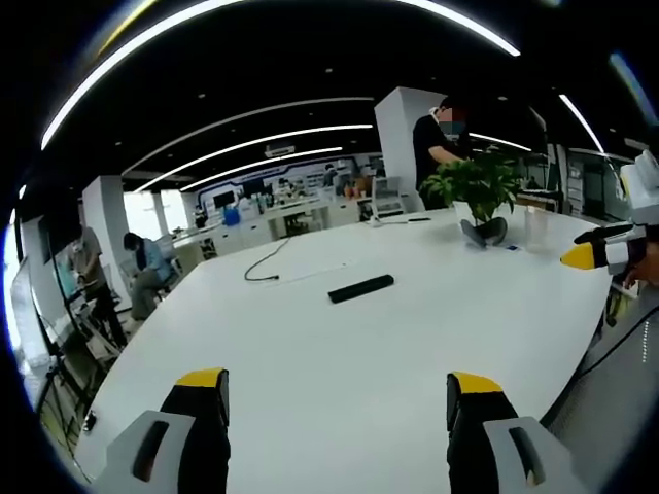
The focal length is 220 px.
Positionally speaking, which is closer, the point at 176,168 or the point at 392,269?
the point at 392,269

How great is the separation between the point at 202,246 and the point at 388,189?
3167mm

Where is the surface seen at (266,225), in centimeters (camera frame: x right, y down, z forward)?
(-94.1, -50.1, 260.7)

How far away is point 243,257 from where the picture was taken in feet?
3.15

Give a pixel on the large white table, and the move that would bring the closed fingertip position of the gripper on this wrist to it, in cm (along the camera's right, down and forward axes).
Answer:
(340, 371), offset (0.2, 9.5, 15.1)

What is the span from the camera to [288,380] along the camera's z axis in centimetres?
26.8

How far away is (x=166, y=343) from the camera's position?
36.6cm

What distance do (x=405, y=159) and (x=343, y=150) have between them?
2.58 m

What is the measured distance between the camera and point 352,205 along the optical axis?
283.9 cm

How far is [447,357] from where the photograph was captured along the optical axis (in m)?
0.26

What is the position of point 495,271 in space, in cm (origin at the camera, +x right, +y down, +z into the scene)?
(38.0, 1.4, 43.7)

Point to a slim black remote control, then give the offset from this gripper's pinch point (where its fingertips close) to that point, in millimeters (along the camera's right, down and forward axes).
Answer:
(360, 287), offset (47, -2, 353)

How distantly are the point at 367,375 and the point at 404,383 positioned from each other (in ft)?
0.17

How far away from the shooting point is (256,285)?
24.11 inches

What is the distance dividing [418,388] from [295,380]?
164 millimetres

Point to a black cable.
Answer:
(262,279)

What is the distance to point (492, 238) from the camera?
0.59 m

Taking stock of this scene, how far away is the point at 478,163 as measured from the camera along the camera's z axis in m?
0.58

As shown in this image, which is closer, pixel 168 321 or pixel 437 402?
pixel 437 402

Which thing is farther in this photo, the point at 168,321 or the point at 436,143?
the point at 436,143
